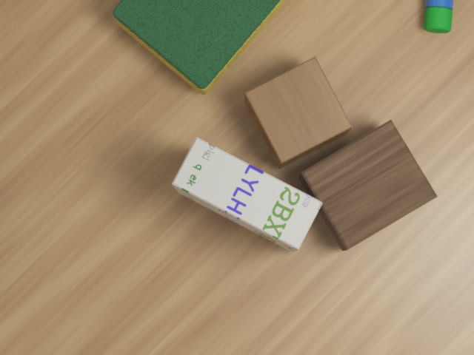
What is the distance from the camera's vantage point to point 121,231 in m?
0.806

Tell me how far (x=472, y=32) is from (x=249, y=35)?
5.30 inches

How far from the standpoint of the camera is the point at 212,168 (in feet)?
2.371

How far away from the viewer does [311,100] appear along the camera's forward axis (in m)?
0.766

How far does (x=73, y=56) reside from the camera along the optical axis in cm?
81.3

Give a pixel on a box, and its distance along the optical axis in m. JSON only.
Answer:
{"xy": [246, 195], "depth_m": 0.722}

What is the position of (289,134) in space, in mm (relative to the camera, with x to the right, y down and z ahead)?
(29, -24, 765)

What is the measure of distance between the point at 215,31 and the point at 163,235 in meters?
0.123

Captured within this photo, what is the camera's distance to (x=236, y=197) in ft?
2.367

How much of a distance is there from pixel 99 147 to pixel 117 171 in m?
0.017

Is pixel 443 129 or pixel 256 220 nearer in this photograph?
pixel 256 220

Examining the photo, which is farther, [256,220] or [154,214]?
[154,214]

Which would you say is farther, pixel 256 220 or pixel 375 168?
pixel 375 168

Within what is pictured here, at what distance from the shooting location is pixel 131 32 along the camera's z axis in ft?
2.592

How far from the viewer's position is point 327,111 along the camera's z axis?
0.766 m

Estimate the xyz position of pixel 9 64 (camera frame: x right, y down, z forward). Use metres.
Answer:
(-0.134, -0.066, 0.813)

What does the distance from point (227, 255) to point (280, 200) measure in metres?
0.094

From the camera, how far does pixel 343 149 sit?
2.518 feet
